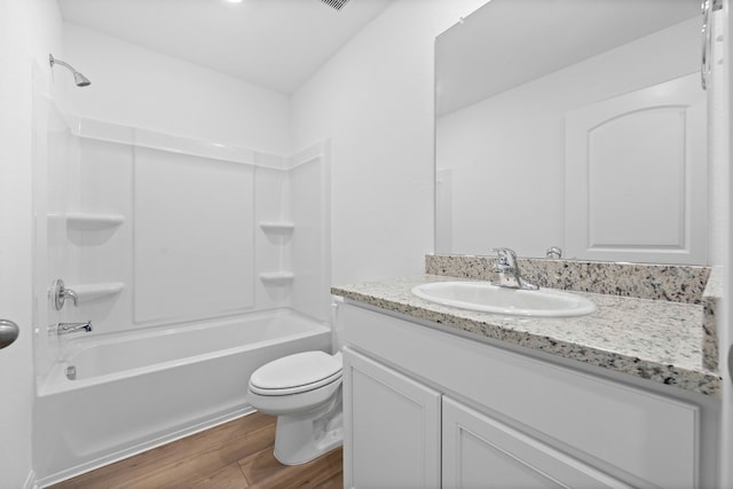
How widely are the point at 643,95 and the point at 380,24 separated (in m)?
1.44

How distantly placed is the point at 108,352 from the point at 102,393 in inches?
25.3

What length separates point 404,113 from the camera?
166cm

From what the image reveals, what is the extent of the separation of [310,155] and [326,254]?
2.77 ft

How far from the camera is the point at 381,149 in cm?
179

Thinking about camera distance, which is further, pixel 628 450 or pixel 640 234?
pixel 640 234

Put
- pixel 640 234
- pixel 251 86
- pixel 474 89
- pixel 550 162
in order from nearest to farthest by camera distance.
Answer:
pixel 640 234 → pixel 550 162 → pixel 474 89 → pixel 251 86

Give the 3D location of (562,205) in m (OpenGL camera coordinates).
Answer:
(0.71, 0.14, -1.08)

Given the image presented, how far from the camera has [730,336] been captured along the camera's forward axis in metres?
0.29

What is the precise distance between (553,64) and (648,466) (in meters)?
1.24

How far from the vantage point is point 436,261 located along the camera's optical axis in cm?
146

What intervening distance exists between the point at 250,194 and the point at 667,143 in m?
2.55

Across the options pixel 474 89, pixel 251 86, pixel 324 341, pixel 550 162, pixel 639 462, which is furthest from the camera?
pixel 251 86

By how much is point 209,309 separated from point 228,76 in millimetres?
1913

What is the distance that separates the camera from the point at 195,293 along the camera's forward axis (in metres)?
2.32

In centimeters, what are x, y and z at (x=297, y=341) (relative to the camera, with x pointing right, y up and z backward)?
(-47, -66, -203)

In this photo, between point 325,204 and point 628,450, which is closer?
point 628,450

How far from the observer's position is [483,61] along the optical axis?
133cm

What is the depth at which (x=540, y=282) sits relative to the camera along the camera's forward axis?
1109 mm

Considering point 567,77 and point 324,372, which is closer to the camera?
point 567,77

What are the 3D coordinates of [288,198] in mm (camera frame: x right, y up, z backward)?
(-735, 429, -2805)

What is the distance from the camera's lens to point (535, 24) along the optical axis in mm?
1175

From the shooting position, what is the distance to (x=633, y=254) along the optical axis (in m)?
0.93
